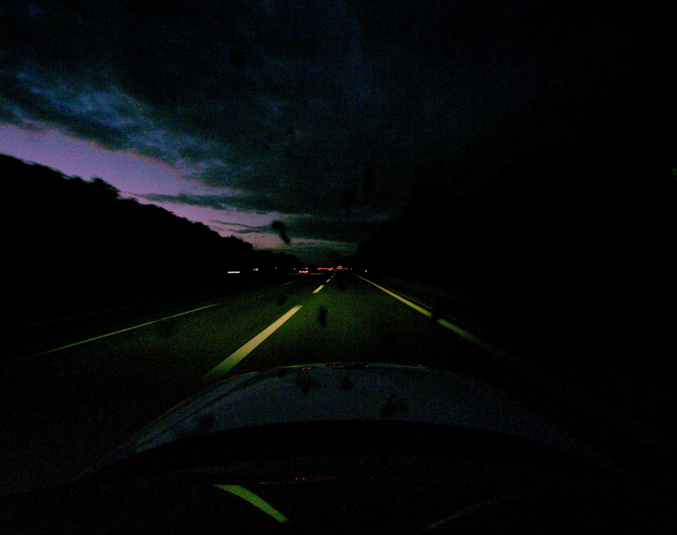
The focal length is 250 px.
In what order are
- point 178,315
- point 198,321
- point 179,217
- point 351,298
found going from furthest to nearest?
1. point 179,217
2. point 351,298
3. point 178,315
4. point 198,321

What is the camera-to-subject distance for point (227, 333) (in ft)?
19.8

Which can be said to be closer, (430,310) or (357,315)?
(357,315)

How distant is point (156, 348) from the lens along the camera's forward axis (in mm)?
5063

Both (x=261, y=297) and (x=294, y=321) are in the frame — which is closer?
(x=294, y=321)

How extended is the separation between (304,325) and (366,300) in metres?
5.46

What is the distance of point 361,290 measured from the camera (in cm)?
1720

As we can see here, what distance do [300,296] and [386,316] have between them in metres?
6.94

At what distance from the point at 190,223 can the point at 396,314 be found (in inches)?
2846

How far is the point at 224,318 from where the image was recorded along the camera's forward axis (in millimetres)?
7896

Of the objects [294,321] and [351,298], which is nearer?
[294,321]

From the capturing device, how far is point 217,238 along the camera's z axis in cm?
7985

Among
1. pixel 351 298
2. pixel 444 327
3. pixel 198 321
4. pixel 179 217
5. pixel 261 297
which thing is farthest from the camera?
pixel 179 217

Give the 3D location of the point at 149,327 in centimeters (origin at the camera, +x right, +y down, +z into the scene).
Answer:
(-522, 163, 681)

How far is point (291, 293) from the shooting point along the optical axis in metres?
15.8

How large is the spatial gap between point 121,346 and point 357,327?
5.09 metres

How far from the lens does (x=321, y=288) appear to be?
19106 mm

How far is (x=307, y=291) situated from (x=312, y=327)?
10451 millimetres

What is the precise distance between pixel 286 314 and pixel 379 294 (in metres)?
7.01

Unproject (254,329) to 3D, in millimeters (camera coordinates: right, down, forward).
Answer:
(-2258, 1592, 6453)

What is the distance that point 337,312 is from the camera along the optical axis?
28.6ft

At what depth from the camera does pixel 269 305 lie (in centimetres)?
1072

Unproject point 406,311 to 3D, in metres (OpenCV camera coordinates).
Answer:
(2.17, 1.53, 8.66)
